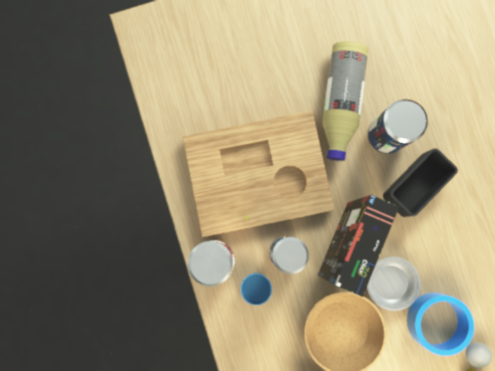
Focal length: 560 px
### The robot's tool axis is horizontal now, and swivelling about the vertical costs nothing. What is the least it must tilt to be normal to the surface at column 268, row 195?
~90 deg.

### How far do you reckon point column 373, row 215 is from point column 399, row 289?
~23.0 centimeters.

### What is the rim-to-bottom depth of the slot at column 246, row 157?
~1.3 centimeters.

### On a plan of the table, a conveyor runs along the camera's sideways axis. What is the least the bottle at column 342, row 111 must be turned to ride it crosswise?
~9 deg.

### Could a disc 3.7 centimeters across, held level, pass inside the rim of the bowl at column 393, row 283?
Yes.

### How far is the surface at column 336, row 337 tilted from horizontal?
~0 deg.

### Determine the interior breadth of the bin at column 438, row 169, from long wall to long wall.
~4.8 centimeters.

